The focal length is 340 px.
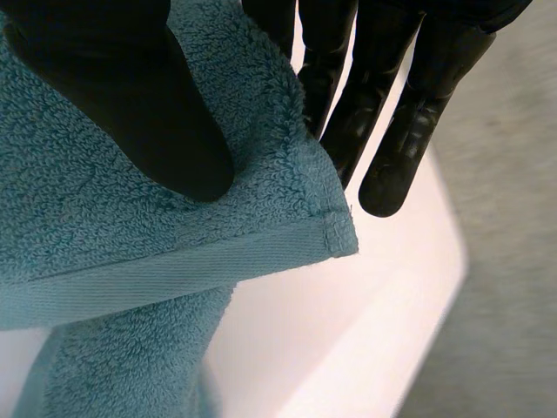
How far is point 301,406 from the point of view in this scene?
32.9cm

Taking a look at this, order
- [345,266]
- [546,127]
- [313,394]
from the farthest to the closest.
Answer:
[546,127] → [345,266] → [313,394]

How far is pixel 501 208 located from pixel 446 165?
4.59 inches

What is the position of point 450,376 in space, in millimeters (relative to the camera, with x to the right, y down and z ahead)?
(393, 383, 764)

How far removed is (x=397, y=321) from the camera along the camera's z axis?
44.1 centimetres

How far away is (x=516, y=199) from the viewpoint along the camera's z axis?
1.847 ft

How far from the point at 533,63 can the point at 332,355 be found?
19.56 inches

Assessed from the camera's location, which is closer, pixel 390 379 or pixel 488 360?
pixel 390 379

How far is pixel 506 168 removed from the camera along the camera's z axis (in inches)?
21.91

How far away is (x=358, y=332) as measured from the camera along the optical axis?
0.389 meters

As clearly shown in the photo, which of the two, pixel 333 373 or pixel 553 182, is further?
pixel 553 182

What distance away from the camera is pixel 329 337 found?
1.184 ft

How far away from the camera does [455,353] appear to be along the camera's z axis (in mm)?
735

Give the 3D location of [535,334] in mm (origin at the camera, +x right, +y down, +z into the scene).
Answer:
(472, 233, 616)

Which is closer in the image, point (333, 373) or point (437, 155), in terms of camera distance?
point (333, 373)

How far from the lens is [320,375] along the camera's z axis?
34.7 cm

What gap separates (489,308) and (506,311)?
2.8 cm

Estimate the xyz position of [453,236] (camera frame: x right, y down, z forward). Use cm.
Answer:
(32.4, 5.5, 62.0)

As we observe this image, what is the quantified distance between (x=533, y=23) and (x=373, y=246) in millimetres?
387

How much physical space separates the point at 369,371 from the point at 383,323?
5.9 cm

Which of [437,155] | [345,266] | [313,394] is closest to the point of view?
[313,394]

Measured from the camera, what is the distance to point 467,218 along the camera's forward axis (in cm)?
62.2

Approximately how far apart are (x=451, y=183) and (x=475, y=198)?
0.156 feet
